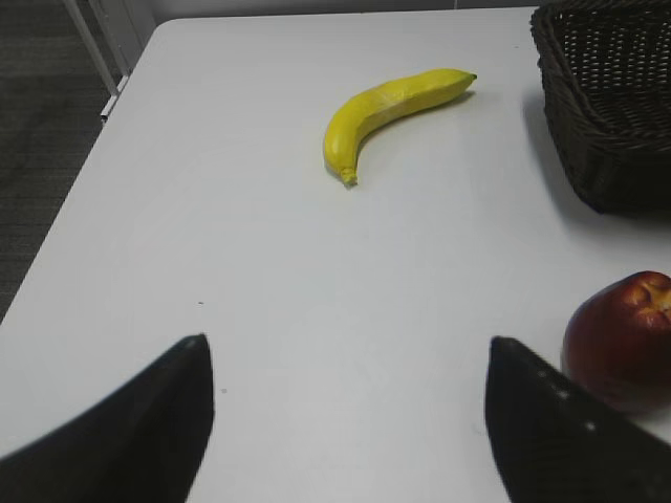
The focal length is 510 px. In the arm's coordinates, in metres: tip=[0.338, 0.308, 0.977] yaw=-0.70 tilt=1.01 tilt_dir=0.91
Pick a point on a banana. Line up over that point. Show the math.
Banana: pixel (388, 110)
Going straight down, the gripper lands: below the picture
Offset right in the picture ~ 0.031 m
Offset up in the picture ~ 0.344 m
Picture right, in the arm's axes = (cos(yaw), sin(yaw)) = (cos(-0.70), sin(-0.70)) = (0.765, -0.644)
Picture up, in the arm's axes = (-sin(yaw), cos(yaw)) = (0.644, 0.765)
Move = offset right * picture right + offset up * picture up = 0.031 * (0.765, -0.644) + 0.344 * (0.644, 0.765) = (0.245, 0.243) m
New position = tip + move = (0.338, 0.308) + (0.245, 0.243) = (0.583, 0.551) m
Length of the move = sqrt(0.245**2 + 0.243**2) = 0.345 m
Lined up before the move (within 0.02 m)? 0.345 >= 0.02, so no
